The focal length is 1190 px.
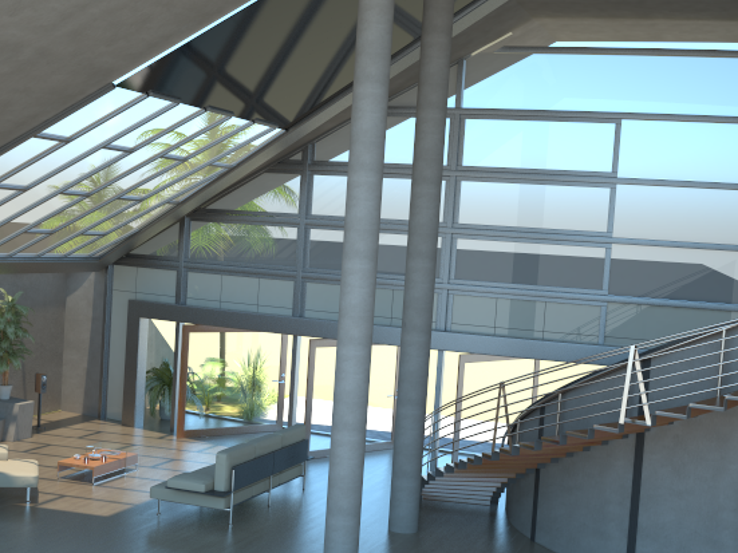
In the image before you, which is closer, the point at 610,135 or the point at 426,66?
the point at 426,66

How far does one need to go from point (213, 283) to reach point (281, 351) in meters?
2.02

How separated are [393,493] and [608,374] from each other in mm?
3162

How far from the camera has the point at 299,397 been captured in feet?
86.4

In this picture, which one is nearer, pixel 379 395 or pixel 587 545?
pixel 587 545

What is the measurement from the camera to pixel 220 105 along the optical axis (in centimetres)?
1572

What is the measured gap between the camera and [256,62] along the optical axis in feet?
48.3

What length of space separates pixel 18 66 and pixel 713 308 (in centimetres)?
1069

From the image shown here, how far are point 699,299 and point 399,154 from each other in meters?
5.12

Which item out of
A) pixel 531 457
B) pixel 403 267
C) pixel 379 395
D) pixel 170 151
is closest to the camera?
pixel 531 457

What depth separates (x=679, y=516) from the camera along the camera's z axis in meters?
13.1

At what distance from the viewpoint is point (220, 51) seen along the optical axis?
13838 millimetres

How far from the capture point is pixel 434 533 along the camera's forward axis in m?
15.0

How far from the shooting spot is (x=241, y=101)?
1593 cm

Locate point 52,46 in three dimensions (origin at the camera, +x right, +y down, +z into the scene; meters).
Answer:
(-3.17, -2.31, 11.86)

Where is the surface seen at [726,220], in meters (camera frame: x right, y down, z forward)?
(5.26, -0.82, 17.72)

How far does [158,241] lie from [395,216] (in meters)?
4.67

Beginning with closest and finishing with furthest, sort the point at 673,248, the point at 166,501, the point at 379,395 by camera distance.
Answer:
the point at 166,501, the point at 673,248, the point at 379,395

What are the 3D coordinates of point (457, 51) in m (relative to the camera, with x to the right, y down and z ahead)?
(1.33, -3.40, 18.17)

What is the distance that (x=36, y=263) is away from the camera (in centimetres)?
1923

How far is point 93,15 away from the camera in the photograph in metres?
11.6

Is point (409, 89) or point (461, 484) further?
point (409, 89)

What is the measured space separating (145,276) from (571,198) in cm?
782
